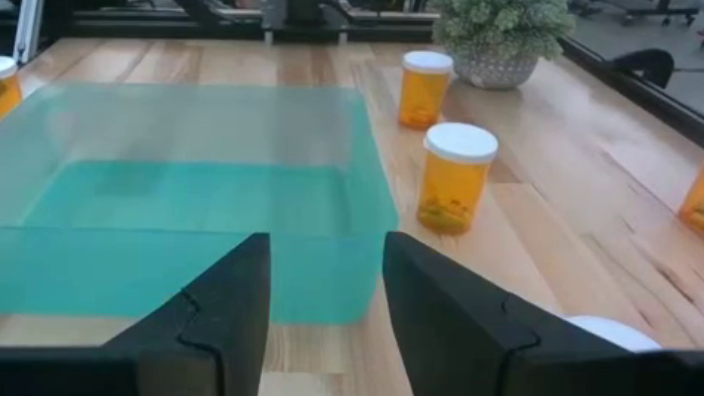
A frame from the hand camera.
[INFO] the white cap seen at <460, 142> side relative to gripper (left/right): right
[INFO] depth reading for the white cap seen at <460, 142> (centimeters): 30.7
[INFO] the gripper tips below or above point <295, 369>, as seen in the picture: above
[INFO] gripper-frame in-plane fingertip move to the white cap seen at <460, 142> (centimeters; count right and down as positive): 10.2, 3.7
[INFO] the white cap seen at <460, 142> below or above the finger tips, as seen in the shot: above
